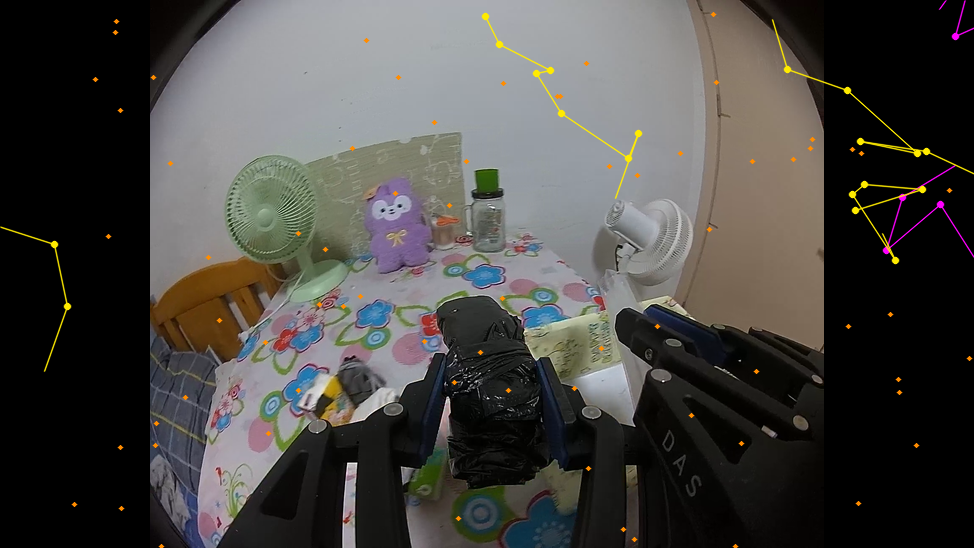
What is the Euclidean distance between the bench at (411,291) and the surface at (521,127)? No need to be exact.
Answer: Estimated: 20 inches.
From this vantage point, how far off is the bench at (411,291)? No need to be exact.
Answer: 19 inches, roughly.
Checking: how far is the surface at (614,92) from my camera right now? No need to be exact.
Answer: Roughly 22 inches from the viewpoint.
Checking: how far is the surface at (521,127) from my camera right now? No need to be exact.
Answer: It's 23 inches away.
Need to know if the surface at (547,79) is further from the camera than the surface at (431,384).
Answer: yes
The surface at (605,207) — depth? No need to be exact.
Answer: Maybe 31 inches.
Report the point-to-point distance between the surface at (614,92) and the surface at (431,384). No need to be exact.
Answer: Roughly 37 inches in a straight line.
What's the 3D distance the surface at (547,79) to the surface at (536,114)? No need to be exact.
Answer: Looks like 5 inches.
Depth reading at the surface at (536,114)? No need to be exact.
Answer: About 23 inches.
